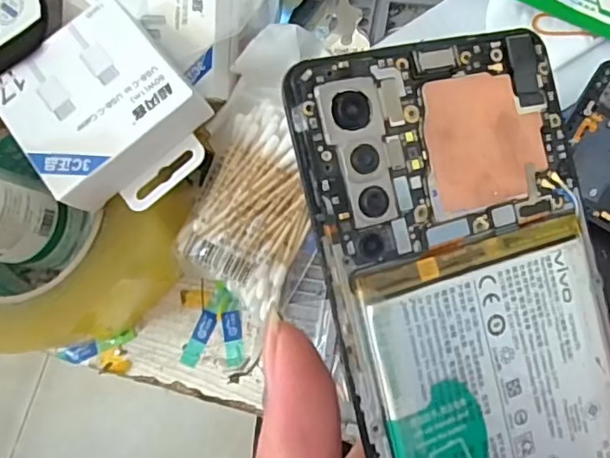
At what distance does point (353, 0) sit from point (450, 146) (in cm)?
19.4

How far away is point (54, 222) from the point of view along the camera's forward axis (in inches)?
10.49

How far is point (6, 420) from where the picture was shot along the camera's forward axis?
1139 mm

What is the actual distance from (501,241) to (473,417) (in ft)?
0.14

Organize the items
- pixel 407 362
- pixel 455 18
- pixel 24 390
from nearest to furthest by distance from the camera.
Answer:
pixel 407 362 → pixel 455 18 → pixel 24 390

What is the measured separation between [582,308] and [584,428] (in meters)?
0.03

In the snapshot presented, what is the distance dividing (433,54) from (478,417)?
0.285 ft

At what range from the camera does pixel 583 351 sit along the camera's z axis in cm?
13.5

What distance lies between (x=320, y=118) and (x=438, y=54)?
3.4 cm

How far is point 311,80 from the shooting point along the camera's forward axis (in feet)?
0.40

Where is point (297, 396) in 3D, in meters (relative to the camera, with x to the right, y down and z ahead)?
(-0.001, 0.036, 0.124)

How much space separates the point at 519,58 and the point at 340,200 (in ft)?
0.20

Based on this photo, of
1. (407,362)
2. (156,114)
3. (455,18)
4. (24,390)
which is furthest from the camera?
(24,390)

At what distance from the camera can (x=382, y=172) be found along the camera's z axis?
0.12 m

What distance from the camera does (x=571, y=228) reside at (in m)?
0.14

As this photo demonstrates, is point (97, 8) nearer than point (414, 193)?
No

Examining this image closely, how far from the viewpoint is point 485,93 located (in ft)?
0.42

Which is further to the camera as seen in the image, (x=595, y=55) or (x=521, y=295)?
(x=595, y=55)

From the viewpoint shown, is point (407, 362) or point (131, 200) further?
point (131, 200)

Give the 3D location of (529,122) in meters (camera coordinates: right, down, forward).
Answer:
(0.058, -0.027, 0.132)

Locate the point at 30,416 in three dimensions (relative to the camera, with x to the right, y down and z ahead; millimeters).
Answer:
(-493, 337, 1128)

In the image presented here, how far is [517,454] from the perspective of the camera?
0.431 ft

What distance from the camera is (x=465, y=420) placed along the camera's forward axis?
0.420 feet
